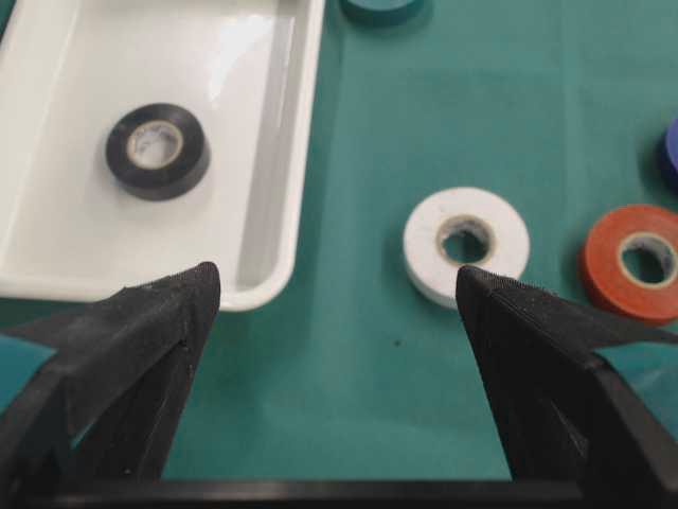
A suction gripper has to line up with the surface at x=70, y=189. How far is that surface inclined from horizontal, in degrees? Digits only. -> 1
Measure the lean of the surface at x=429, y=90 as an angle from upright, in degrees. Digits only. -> 90
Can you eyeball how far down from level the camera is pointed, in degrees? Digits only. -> 67
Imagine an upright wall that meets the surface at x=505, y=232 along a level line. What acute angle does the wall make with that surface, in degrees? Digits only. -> 88
